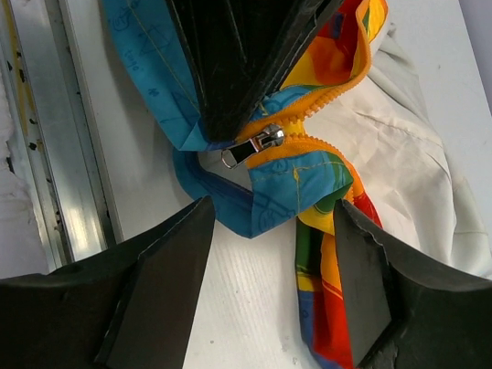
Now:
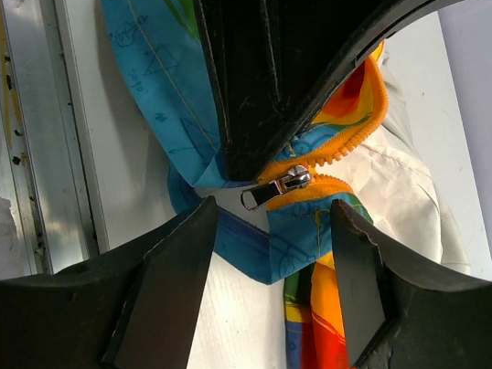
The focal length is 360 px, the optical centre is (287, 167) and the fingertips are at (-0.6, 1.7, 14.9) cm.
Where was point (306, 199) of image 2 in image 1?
[284, 157]
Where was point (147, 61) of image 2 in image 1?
[141, 42]
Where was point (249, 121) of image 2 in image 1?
[221, 85]
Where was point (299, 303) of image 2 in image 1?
[310, 273]
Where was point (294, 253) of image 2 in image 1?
[274, 207]
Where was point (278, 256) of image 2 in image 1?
[259, 210]
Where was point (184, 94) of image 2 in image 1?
[175, 70]
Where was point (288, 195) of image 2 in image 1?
[266, 153]
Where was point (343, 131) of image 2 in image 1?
[315, 90]
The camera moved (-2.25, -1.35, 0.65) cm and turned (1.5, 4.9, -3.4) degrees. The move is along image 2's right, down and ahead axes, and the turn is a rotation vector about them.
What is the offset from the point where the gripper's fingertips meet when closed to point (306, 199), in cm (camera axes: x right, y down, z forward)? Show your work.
Same point in image 1: (284, 157)
Lens distortion: small
With the camera's turn undone = (284, 157) rotated by (-1.5, -4.9, 3.4) degrees = (253, 165)
Parallax in x = 253 − 306 = -53 px
Pixels from centre = 253 − 287 = -34 px
Depth = (focal length × move right − pixels from centre × move ahead) / parallax = (360 × (-2.25) − (-34) × 0.65) / (-53) = (-810 − (-22.1)) / (-53) = -787.9 / (-53) = 14.9 cm
Right of the camera = (x − centre x) × depth / focal length = (306 − 287) × 14.9 / 360 = 0.8 cm
Down from the camera = (y − centre y) × depth / focal length = (199 − 167) × 14.9 / 360 = 1.3 cm
Offset = (right, down, depth) − fingertips = (0.8, 1.3, 14.9) − (-0.6, 1.7, 14.9) = (1.4, -0.4, 0.0) cm
Between the fingers? yes
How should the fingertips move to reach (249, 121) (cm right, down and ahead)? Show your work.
Same point in image 1: (221, 85)
Lens distortion: small
With the camera's turn undone = (221, 85) rotated by (-1.5, -4.9, 3.4) degrees = (194, 89)
Parallax in x = 194 − 249 = -55 px
Pixels from centre = 194 − 287 = -93 px
Depth = (focal length × move right − pixels from centre × move ahead) / parallax = (360 × (-2.25) − (-93) × 0.65) / (-55) = (-810 − (-60.45)) / (-55) = -749.55 / (-55) = 13.6 cm
Right of the camera = (x − centre x) × depth / focal length = (249 − 287) × 13.6 / 360 = -1.4 cm
Down from the camera = (y − centre y) × depth / focal length = (121 − 167) × 13.6 / 360 = -1.7 cm
Offset = (right, down, depth) − fingertips = (-1.4, -1.7, 13.6) − (-0.6, 1.7, 14.9) = (-0.8, -3.4, -1.3) cm
Between the fingers? no
